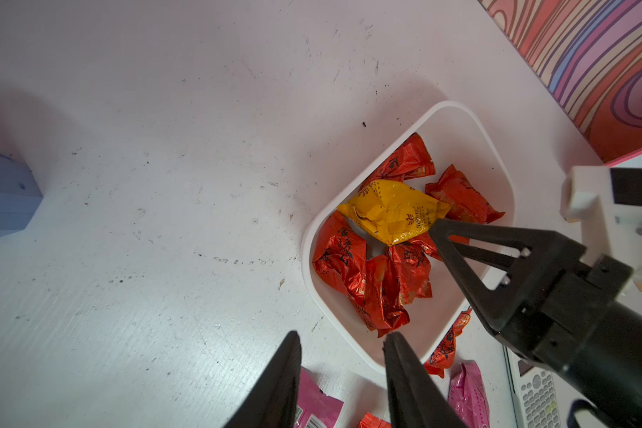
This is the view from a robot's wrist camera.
Q: Estimate the distance from the fingertips to the red tea bag at column 411, row 266. A rough figure will do.
A: roughly 0.16 meters
Q: What left-right shift would put the TCP in line with the red sachet at column 454, row 190? A rough figure will do.
A: right 0.13 meters
Q: Is the pink bag at column 468, row 402 less than 0.2 meters from the gripper's fingertips? Write 1 for yes and 0 for no.
A: 0
Q: Approach-axis distance from fingertips to the yellow bag at column 392, row 210, please. A rough figure will do.
A: roughly 0.14 meters
Q: I want to know how far the red sachet at column 454, row 190 is from the camera. A rough figure will do.
A: roughly 0.28 meters
